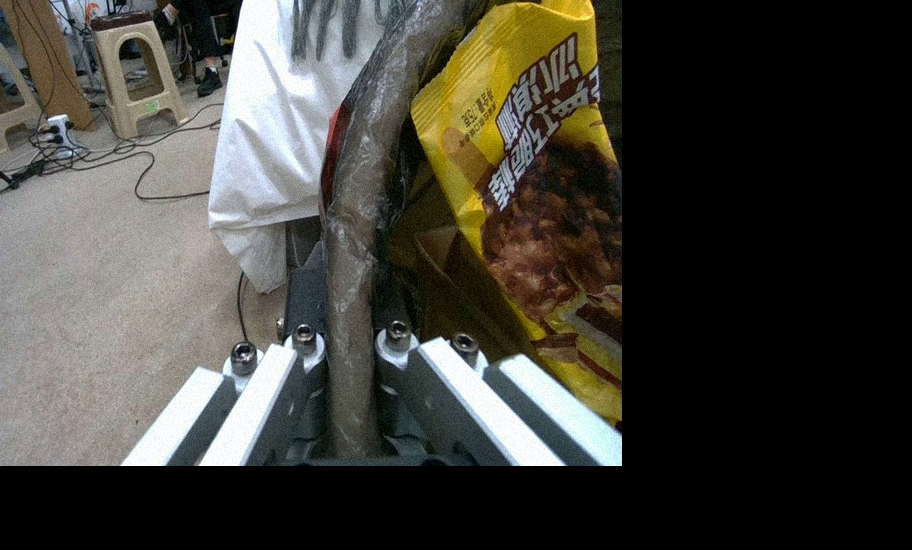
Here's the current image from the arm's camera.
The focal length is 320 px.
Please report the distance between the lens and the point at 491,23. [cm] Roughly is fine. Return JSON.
{"answer_cm": 12}
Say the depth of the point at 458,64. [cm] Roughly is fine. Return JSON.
{"answer_cm": 12}
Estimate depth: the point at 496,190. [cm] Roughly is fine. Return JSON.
{"answer_cm": 13}
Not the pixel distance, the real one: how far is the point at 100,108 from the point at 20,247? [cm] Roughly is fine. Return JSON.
{"answer_cm": 105}
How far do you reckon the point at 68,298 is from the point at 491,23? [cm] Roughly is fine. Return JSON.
{"answer_cm": 89}
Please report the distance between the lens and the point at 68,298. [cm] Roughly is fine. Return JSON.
{"answer_cm": 73}
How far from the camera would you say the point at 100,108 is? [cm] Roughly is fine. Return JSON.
{"answer_cm": 173}
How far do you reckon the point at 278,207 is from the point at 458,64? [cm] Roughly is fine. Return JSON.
{"answer_cm": 33}
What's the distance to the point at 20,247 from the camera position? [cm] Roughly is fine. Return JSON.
{"answer_cm": 90}
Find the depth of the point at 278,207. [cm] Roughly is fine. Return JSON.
{"answer_cm": 43}
